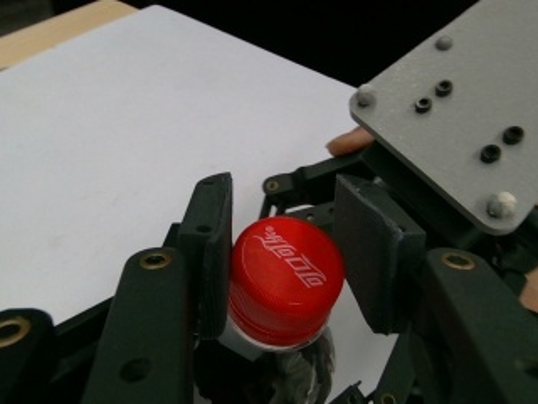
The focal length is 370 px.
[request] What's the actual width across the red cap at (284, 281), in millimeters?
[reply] 27 millimeters
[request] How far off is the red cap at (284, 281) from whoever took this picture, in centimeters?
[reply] 9.4 centimeters
